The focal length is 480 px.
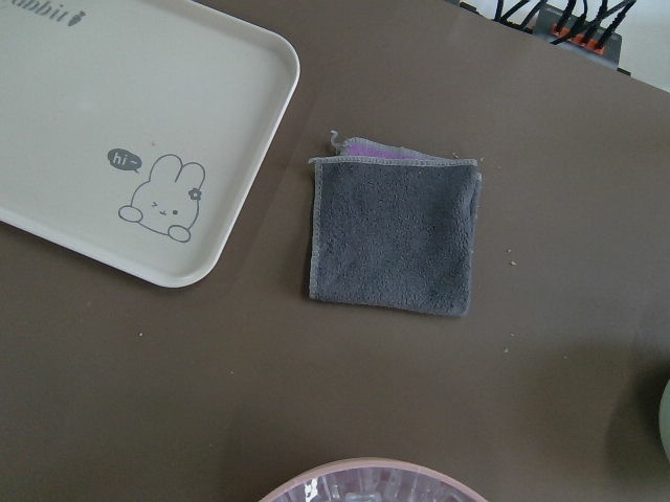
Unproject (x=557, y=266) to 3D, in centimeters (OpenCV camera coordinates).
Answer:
(17.5, 1.3, 38.3)

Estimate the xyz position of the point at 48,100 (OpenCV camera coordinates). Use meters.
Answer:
(-0.233, -0.120, 0.391)

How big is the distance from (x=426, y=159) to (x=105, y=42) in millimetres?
282

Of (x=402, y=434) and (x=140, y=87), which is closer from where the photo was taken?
(x=402, y=434)

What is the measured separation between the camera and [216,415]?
35.7cm

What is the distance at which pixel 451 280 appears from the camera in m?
0.36

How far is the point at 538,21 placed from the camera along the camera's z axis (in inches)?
19.00

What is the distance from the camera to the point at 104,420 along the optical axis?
35.4 centimetres

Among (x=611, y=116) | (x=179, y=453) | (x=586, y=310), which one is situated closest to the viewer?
(x=179, y=453)

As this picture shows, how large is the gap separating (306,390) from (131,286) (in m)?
0.15

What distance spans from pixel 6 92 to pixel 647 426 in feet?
1.86

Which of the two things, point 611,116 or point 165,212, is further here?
point 611,116

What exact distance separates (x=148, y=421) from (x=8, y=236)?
0.589 ft

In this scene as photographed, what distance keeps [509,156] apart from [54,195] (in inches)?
14.31

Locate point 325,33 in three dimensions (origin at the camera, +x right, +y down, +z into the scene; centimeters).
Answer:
(-0.9, -18.2, 40.8)

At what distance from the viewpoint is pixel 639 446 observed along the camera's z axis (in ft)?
1.19

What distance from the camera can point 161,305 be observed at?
368 mm

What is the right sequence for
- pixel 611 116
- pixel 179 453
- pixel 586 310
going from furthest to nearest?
pixel 611 116 → pixel 586 310 → pixel 179 453

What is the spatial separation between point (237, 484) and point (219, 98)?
298 millimetres

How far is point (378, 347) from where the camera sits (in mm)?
369

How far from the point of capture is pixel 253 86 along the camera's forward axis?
39.7 centimetres

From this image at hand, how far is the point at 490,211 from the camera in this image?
388mm

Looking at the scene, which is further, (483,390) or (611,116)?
(611,116)
